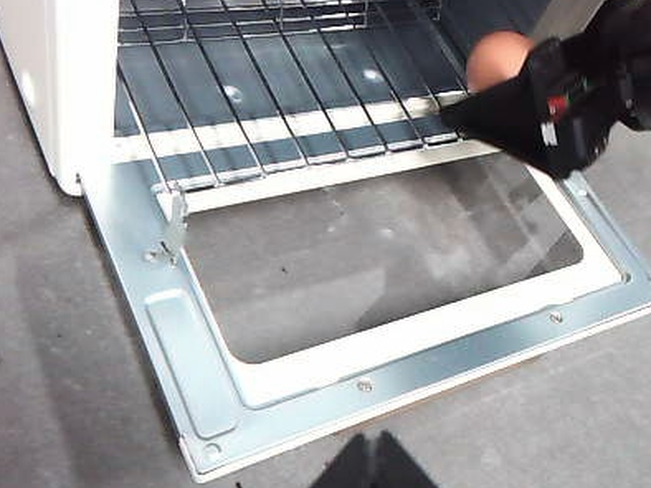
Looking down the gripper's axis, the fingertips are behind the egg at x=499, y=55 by 33.9 centimetres.
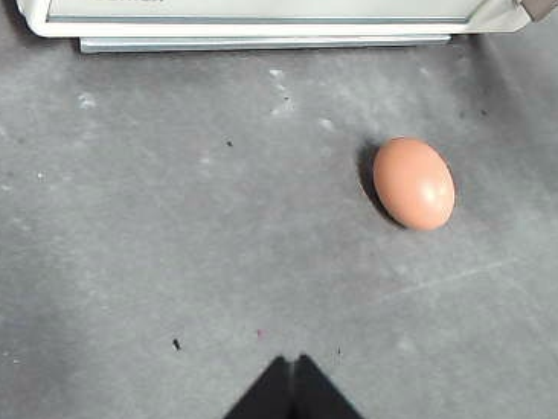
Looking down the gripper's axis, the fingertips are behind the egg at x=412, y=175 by 28.3 centimetres.
